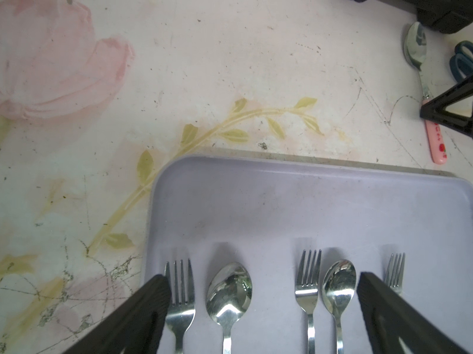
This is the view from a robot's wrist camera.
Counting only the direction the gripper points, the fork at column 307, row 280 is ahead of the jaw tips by 66 millimeters.
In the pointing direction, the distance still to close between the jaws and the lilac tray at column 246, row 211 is 92 millimeters.
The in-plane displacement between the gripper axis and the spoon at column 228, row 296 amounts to 28 millimeters left and 67 millimeters down.
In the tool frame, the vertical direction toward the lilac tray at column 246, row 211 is down.
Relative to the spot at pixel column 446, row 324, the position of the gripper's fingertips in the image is higher.
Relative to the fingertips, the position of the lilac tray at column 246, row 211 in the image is higher.
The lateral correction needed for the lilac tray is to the left.
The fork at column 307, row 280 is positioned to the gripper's right.
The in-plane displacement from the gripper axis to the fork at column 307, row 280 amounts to 42 millimeters right and 87 millimeters down.
